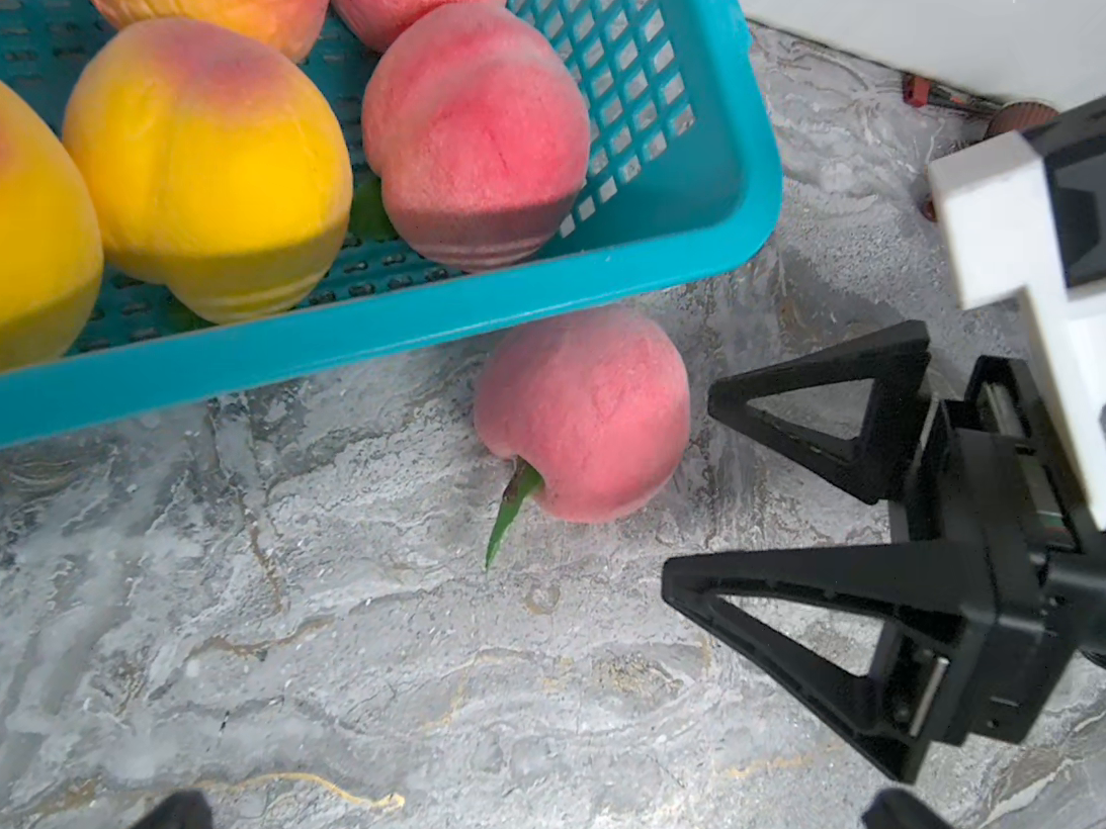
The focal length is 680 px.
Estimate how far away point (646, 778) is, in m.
0.270
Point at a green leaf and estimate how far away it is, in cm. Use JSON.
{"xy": [529, 482], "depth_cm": 24.1}
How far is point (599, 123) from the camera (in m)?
0.250
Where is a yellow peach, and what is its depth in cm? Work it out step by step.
Location: (205, 136)
Edges: (143, 278), (274, 52)
Size in pixels = √((274 − 143)² + (278 − 52)²) = 261 px
Real size ≈ 7.2 cm
Distance = focal length × real size ÷ size in pixels = 680 × 7.2 ÷ 261 = 18.8 cm
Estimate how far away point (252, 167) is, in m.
0.183
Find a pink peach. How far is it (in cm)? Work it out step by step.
Location: (475, 107)
Edges: (378, 173), (580, 94)
Size in pixels = √((580 − 378)² + (173 − 94)²) = 217 px
Real size ≈ 7.0 cm
Distance = focal length × real size ÷ size in pixels = 680 × 7.0 ÷ 217 = 21.9 cm
